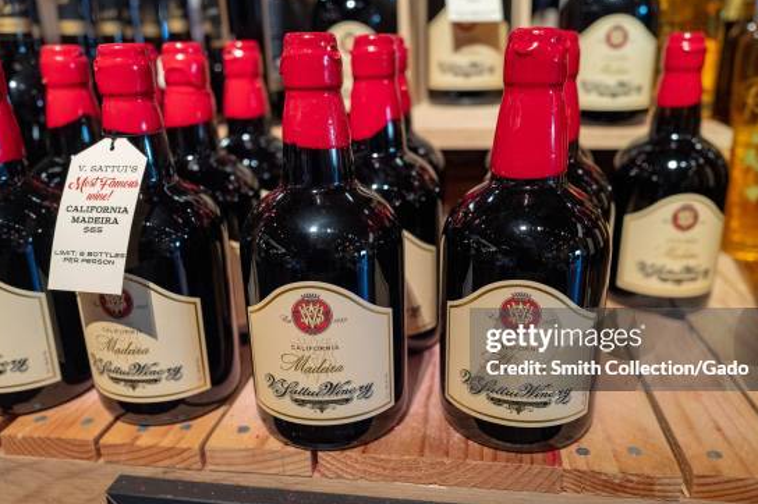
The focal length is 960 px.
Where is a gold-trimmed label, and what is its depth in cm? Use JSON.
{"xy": [517, 389], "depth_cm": 55.3}
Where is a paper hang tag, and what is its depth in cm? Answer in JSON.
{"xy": [96, 217], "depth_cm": 54.0}
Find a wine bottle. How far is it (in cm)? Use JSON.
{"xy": [520, 262], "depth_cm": 53.0}
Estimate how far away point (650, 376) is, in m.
0.657
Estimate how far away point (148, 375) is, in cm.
58.8
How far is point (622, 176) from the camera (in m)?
0.714
